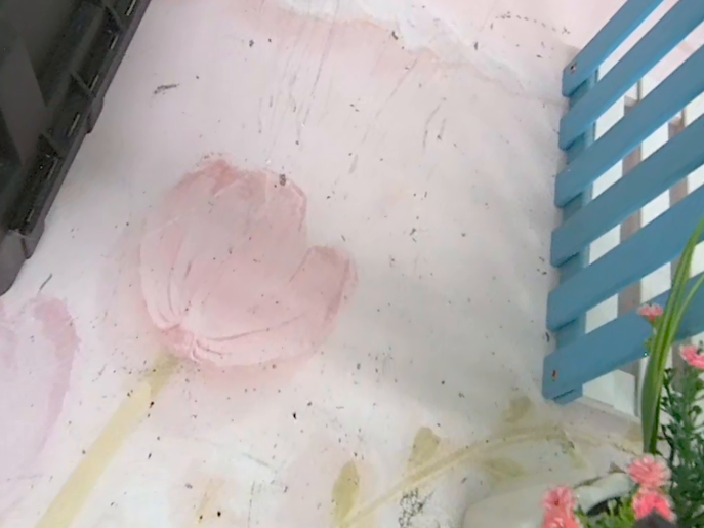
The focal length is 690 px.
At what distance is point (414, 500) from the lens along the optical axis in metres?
0.35

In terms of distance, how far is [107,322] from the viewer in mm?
326

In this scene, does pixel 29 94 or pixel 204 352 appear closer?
pixel 29 94

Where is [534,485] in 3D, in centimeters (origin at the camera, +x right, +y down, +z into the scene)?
(8.1, 9.2, 34.0)

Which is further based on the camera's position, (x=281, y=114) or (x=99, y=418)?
(x=281, y=114)

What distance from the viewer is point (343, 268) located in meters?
0.37

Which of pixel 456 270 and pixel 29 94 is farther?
pixel 456 270

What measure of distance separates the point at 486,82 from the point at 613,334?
182 millimetres

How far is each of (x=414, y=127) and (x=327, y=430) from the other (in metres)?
0.17

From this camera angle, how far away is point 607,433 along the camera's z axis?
1.283 feet

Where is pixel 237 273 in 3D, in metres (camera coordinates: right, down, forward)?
(-0.060, 0.003, 0.354)

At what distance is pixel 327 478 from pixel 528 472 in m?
0.10

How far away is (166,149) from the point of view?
362 millimetres

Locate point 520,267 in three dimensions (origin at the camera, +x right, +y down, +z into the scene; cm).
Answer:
(9.4, -0.1, 40.8)

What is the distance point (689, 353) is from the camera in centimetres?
22.9

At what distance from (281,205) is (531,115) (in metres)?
0.18

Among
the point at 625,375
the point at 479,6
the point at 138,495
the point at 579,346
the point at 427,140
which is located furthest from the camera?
the point at 479,6

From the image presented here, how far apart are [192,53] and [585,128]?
23.9 centimetres

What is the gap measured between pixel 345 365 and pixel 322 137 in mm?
122

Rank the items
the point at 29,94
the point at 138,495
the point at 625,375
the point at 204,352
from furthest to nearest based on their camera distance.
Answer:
the point at 625,375
the point at 204,352
the point at 138,495
the point at 29,94

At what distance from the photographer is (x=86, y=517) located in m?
0.30

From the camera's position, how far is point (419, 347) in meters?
0.37

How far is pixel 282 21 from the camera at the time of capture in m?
0.41
